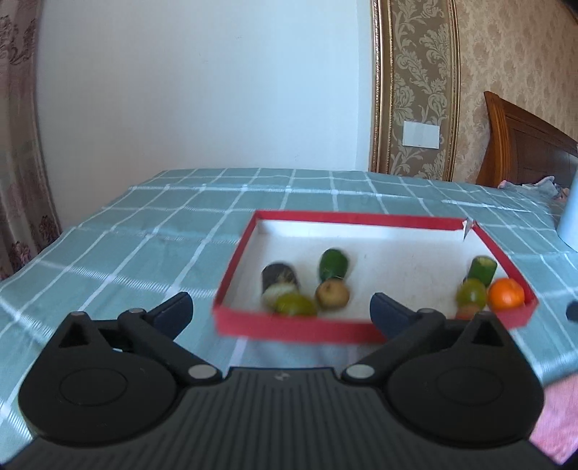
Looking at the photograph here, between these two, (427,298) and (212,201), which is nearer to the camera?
(427,298)

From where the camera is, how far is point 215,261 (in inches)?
12.21

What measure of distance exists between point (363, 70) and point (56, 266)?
97.5 cm

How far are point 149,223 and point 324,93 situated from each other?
71.1 centimetres

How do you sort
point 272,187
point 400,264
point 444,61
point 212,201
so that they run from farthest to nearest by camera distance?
point 444,61
point 272,187
point 212,201
point 400,264

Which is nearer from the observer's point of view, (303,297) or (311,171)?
(303,297)

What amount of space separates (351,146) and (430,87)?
39.0cm

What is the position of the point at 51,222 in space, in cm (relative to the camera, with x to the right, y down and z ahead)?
(-92.5, -2.6, 78.8)

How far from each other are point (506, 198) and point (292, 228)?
0.64m

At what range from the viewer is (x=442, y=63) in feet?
2.41

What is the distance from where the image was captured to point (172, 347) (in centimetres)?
7.1

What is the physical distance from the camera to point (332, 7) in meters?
0.68

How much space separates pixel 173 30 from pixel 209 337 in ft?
2.95

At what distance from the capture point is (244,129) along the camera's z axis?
83.2cm

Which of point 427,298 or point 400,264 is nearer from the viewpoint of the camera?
point 427,298

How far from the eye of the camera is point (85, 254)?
314mm

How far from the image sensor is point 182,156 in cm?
83.3

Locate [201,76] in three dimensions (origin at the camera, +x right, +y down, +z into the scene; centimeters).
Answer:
(-25.6, -48.6, 73.3)

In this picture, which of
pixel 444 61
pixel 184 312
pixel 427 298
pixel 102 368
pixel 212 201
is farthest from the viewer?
pixel 444 61

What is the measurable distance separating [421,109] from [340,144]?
1.103ft

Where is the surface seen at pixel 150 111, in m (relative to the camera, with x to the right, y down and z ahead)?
(-0.430, -0.383, 0.748)

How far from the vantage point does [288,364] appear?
0.18 meters

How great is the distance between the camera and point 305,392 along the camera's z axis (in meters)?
0.05
